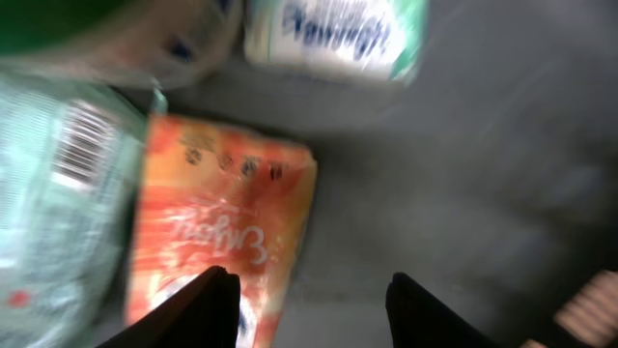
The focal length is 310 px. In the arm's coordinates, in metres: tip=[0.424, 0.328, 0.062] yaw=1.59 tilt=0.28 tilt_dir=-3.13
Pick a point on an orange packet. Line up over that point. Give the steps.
Orange packet: pixel (223, 222)
Where the gripper would land: (307, 237)
Gap right in the picture ≈ -0.030 m
Gap up in the picture ≈ 0.014 m
Picture right, in the arm's axes = (cos(yaw), sin(yaw)) = (cos(1.59), sin(1.59)) = (-0.019, 1.000)
Picture up, in the arm's axes = (-sin(yaw), cos(yaw)) = (-1.000, -0.019)
Move = gap right · picture right + gap up · picture up = -0.030 · (-0.019, 1.000) + 0.014 · (-1.000, -0.019) = (-0.013, -0.030) m
Target = tip + move = (0.424, 0.328) + (-0.013, -0.030) = (0.411, 0.298) m
Distance to move = √((-0.013)² + (-0.030)²) = 0.033 m
Lined up to begin with (within 0.02 m)? 0.033 ≥ 0.02, so no
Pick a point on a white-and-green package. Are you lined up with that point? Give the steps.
White-and-green package: pixel (333, 34)
Where the gripper would land: (307, 237)
Gap right in the picture ≈ 0.007 m
Gap up in the picture ≈ 0.075 m
Picture right, in the arm's axes = (cos(yaw), sin(yaw)) = (cos(1.59), sin(1.59)) = (-0.019, 1.000)
Picture up, in the arm's axes = (-sin(yaw), cos(yaw)) = (-1.000, -0.019)
Move = gap right · picture right + gap up · picture up = 0.007 · (-0.019, 1.000) + 0.075 · (-1.000, -0.019) = (-0.075, 0.006) m
Target = tip + move = (0.424, 0.328) + (-0.075, 0.006) = (0.349, 0.334) m
Distance to move = √((-0.075)² + 0.006²) = 0.075 m
Lined up (within 0.02 m)? 0.075 ≥ 0.02, so no
